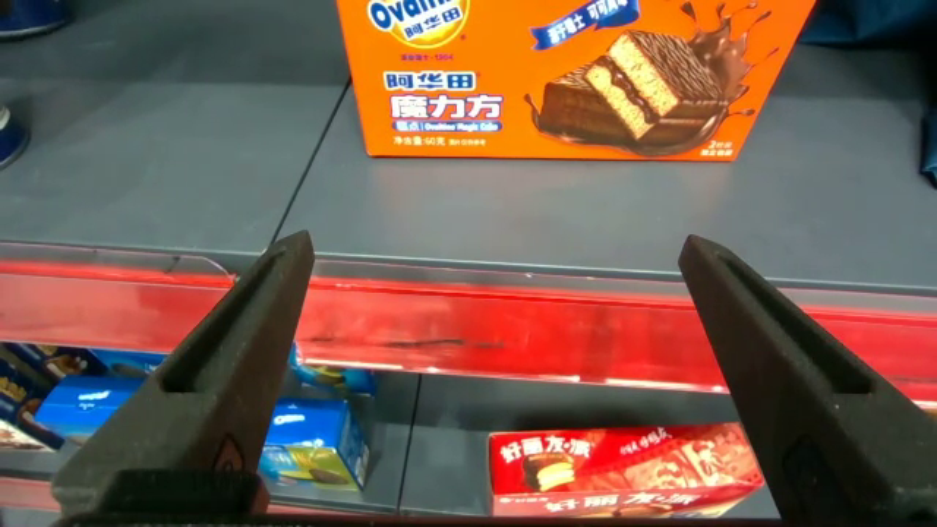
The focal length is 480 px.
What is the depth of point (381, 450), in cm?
57.1
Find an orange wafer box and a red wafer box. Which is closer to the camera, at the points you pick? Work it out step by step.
Orange wafer box: at (567, 79), depth: about 21.6 cm
Red wafer box: at (655, 470), depth: about 44.9 cm
Comparison: 21.6 < 44.9
Closer to the camera: orange wafer box
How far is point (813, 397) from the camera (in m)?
0.076
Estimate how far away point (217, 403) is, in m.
0.073
